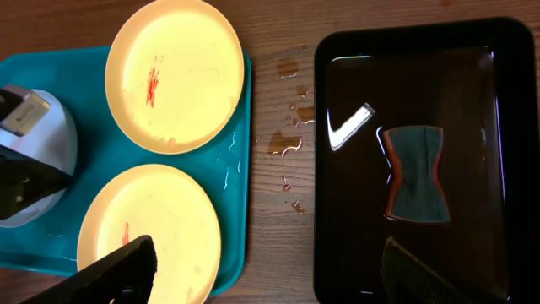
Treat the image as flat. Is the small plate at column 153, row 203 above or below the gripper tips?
above

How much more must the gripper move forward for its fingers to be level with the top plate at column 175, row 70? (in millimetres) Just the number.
282

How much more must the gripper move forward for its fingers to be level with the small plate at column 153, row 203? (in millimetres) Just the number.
207

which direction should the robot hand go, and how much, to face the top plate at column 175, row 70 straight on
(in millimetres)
118 to the left, 20 up

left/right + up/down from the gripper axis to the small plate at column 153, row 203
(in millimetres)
142 to the left, 127 down

